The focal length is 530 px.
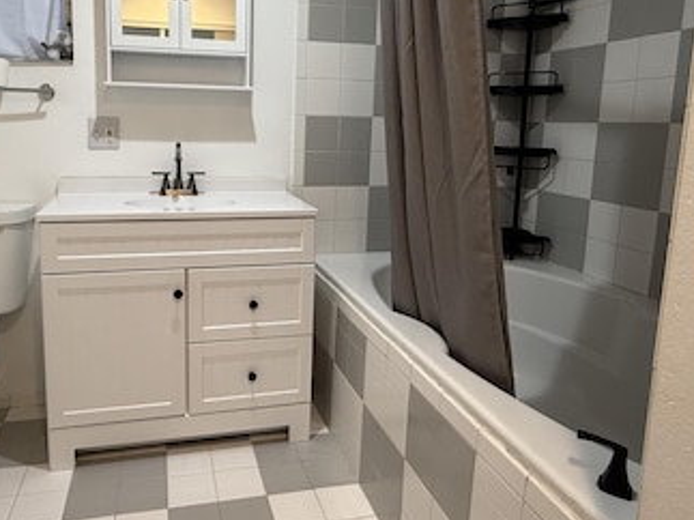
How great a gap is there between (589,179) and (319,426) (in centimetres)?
134

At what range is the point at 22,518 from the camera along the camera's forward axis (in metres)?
1.44

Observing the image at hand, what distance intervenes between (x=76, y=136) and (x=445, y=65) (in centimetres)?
132

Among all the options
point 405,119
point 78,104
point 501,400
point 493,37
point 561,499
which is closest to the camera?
point 561,499

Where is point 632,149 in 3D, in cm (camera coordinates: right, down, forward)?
(94, -39, 190)

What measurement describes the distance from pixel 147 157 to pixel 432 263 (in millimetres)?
1121

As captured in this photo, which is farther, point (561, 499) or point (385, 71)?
point (385, 71)

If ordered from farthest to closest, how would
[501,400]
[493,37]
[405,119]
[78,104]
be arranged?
1. [493,37]
2. [78,104]
3. [405,119]
4. [501,400]

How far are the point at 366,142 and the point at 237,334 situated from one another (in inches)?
37.0

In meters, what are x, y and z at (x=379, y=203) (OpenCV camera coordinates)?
(0.11, -0.25, 2.23)

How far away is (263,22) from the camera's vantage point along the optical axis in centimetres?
190

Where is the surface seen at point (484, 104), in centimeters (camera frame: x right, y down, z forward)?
(30, -36, 121)

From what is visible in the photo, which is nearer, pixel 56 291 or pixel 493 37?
pixel 56 291

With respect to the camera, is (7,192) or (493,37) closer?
(7,192)

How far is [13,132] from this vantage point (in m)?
1.70

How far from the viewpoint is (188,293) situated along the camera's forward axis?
5.38 feet

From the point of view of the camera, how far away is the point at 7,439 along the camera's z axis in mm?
1757

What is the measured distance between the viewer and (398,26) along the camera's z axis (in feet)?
4.85

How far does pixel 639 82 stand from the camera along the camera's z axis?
6.04ft

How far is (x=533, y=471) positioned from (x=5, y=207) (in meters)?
1.66

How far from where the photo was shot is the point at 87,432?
1.63 meters

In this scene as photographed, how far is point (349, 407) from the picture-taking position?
1.79 meters

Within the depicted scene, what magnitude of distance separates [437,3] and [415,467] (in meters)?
1.12
